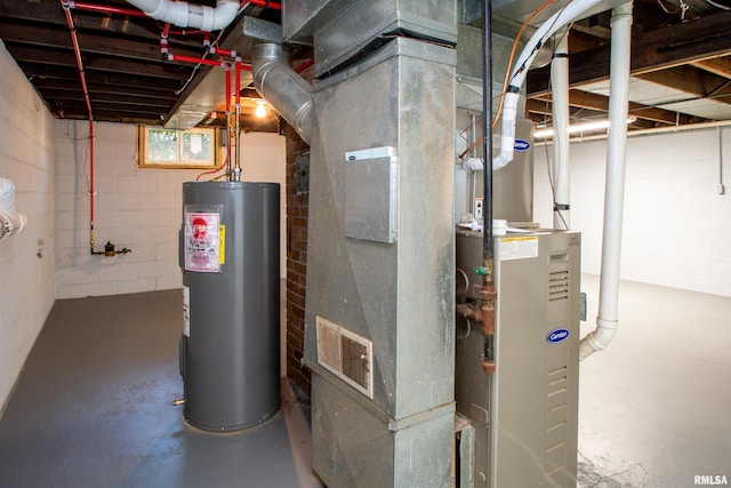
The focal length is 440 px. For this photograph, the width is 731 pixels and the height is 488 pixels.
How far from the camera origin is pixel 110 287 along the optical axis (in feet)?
20.1

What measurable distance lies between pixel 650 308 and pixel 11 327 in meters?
6.46

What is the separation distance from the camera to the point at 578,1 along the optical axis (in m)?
1.47

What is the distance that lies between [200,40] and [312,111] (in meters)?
1.61

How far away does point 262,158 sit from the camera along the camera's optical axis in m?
7.14

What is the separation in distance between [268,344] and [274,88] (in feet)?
4.68

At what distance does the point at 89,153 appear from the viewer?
5.92m

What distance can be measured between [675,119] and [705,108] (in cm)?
73

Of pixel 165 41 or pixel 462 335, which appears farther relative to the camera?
pixel 165 41

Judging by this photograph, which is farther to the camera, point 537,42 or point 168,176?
point 168,176

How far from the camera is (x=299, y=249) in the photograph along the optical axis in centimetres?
289

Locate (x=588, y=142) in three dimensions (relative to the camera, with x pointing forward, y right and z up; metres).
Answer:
(7.54, 3.85, 1.75)

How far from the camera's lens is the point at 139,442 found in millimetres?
2395

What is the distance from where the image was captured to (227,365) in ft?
8.05

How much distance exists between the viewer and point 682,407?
2867 millimetres

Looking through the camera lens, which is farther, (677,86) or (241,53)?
(677,86)

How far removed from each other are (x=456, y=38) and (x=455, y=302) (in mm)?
965

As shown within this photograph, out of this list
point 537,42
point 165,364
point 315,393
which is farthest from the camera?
point 165,364

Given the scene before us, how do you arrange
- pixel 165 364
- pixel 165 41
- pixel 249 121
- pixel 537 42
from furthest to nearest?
1. pixel 249 121
2. pixel 165 364
3. pixel 165 41
4. pixel 537 42

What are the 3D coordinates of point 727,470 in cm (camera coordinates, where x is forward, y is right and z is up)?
(218, 180, -113)

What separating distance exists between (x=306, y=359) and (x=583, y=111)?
5273mm

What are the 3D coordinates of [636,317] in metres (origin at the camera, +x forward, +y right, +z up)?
(5.01, 3.11, -0.84)

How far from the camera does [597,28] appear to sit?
2.76 metres
